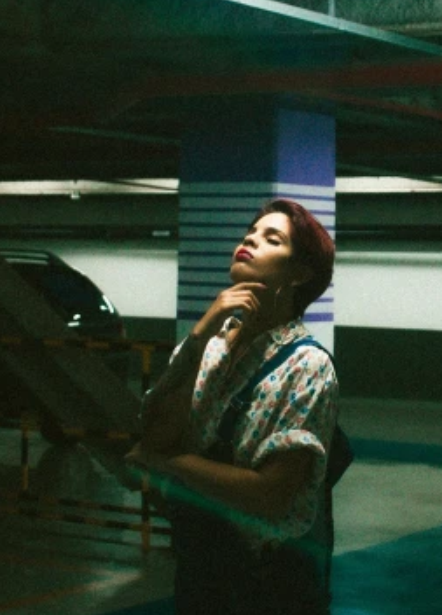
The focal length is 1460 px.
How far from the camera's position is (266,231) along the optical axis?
136 inches

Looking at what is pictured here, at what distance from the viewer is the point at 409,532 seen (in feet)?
37.0

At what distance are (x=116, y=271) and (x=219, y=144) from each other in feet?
44.6

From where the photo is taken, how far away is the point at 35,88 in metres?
12.1

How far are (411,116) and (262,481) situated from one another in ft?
29.0

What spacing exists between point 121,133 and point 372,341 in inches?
388

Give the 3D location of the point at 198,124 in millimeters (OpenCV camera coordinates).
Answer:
(-168, -1347, 10751)

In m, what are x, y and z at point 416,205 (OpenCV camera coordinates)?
(2.93, -1.53, 21.85)

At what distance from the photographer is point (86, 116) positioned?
11.2 meters

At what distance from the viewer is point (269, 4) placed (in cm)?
638

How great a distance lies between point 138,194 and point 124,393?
12.2 metres

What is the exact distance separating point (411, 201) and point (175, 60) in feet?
40.3

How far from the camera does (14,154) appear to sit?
51.7ft

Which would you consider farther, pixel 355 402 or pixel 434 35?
pixel 355 402

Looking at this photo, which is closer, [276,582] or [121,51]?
[276,582]

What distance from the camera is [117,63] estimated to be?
10638 mm

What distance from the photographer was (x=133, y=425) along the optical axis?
11.0 m

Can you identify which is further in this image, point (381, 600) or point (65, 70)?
point (65, 70)

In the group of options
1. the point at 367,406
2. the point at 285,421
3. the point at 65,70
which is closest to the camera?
the point at 285,421

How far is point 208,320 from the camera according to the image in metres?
3.38

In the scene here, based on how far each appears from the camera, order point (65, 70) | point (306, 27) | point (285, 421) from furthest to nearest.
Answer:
point (65, 70) → point (306, 27) → point (285, 421)

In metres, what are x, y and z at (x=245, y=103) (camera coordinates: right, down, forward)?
(0.17, -1.46, 10.42)

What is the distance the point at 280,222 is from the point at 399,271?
18.9m
